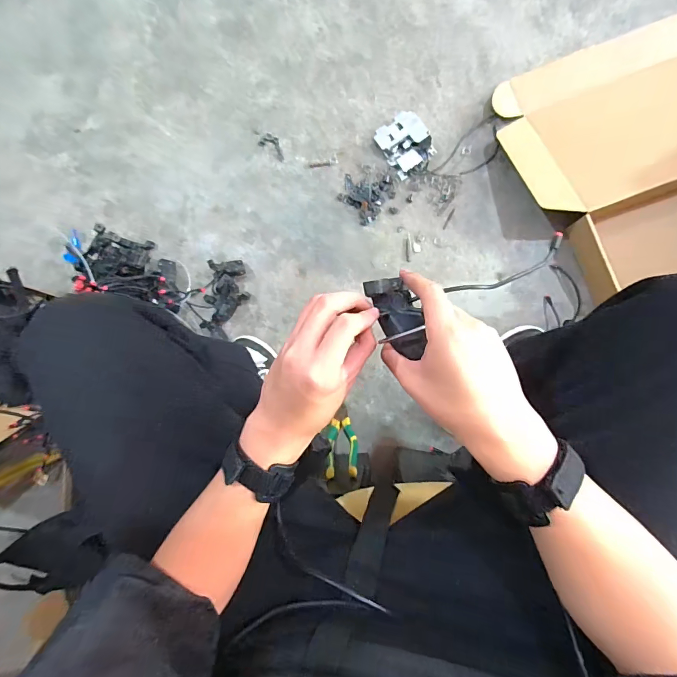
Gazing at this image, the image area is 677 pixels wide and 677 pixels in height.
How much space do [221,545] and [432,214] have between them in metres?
0.717

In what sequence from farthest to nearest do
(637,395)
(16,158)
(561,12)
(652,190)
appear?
(16,158)
(561,12)
(652,190)
(637,395)

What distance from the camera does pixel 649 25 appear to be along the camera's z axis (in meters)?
0.746

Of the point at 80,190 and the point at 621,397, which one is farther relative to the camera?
the point at 80,190

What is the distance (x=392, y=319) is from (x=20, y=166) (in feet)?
3.612

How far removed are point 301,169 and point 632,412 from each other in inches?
30.07

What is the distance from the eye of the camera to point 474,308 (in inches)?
31.15

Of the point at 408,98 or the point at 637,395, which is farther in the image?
the point at 408,98

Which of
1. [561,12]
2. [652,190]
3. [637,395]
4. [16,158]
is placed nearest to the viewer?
[637,395]

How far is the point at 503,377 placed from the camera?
0.279 m

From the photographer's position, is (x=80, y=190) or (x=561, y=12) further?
(x=80, y=190)

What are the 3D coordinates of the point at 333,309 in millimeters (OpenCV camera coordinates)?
(-3, -22, 277)

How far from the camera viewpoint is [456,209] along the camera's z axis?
0.793 metres

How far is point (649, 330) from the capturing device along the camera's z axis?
32.0cm

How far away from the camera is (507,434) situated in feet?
0.865

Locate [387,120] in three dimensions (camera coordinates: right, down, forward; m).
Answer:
(0.104, -0.466, 0.801)

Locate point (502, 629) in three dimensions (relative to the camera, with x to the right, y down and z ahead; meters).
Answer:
(0.128, 0.228, 0.294)

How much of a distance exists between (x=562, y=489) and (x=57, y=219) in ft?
3.769

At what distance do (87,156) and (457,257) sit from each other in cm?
90.9

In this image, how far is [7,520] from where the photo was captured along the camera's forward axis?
90.5cm

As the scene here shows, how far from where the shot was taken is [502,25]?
0.806m

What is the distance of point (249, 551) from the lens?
13.23 inches

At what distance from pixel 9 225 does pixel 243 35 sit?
2.414 feet
